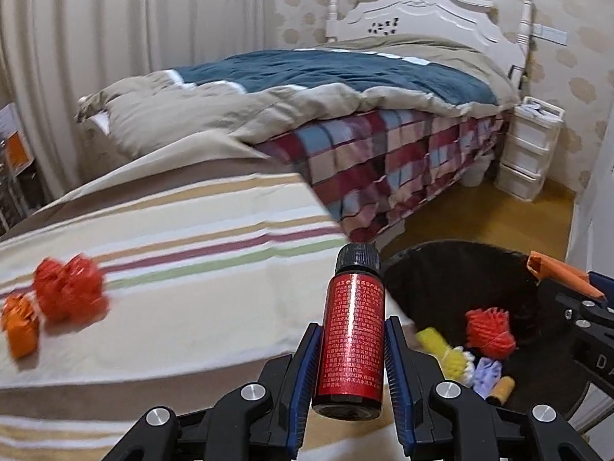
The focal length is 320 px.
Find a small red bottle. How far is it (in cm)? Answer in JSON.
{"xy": [349, 383], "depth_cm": 9.2}
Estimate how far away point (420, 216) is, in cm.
147.7
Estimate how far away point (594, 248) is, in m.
0.775
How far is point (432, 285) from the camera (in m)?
0.399
